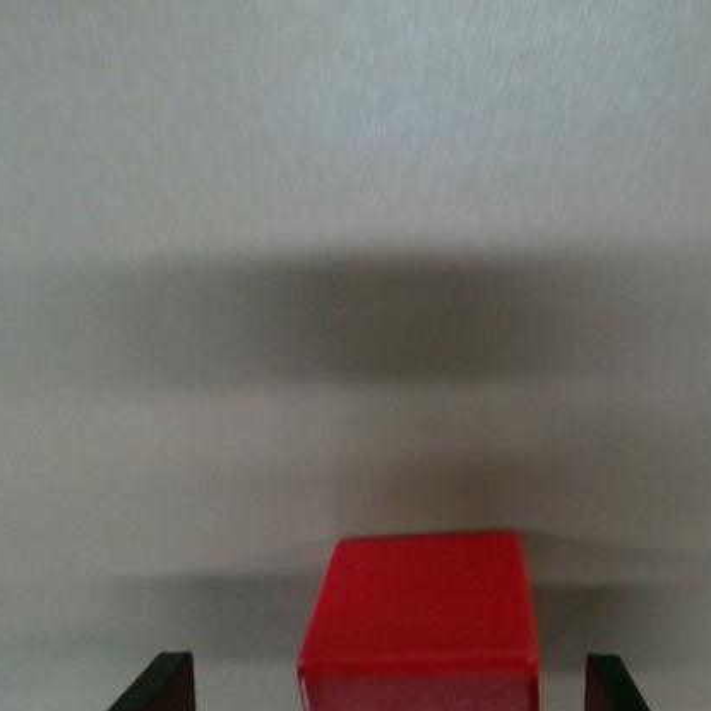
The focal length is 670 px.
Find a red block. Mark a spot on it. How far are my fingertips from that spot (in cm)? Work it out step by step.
Where the fingertips would meet: at (392, 669), depth ≈ 16.4 cm
Red block: at (418, 658), depth ≈ 13.1 cm
Forward = object depth − fingertip depth = 13.1 − 16.4 = -3.3 cm
Right of the fingertips ≈ 0.7 cm
Down from the fingertips ≈ -1.5 cm
Straight-line distance = √(forward² + right² + down²) = √((-3.3)² + 0.7² + (-1.5)²) = 3.7 cm
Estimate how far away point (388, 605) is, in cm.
14.6
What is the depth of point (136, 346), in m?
0.15
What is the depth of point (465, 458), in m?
0.16
